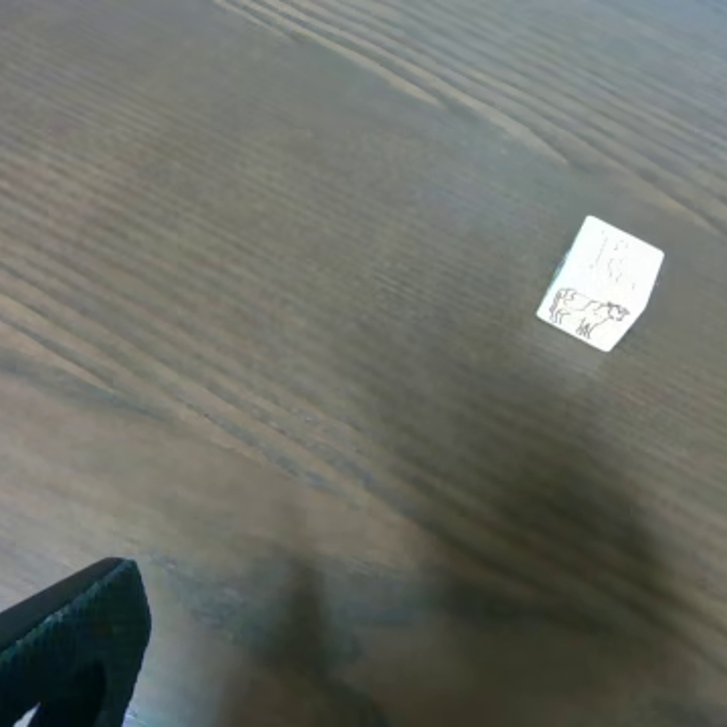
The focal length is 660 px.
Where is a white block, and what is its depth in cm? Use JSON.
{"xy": [604, 279], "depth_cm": 21.8}
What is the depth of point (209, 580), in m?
0.17
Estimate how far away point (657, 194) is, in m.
0.29
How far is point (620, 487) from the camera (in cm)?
21.4
